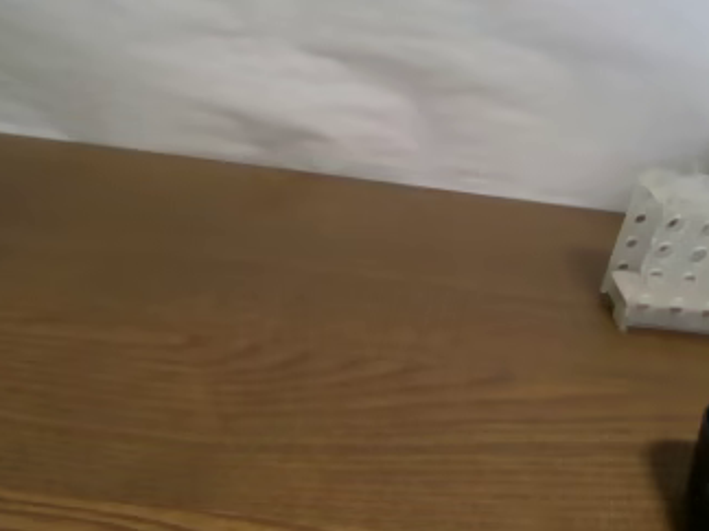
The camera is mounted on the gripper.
Find the depth of the white backdrop at x=261, y=3. I need it in cm. 58.0 cm
The point at x=392, y=36 — depth (cm)? 58.8 cm
Which is the more faraway one, the point at x=219, y=79 or the point at x=42, y=503? the point at x=219, y=79
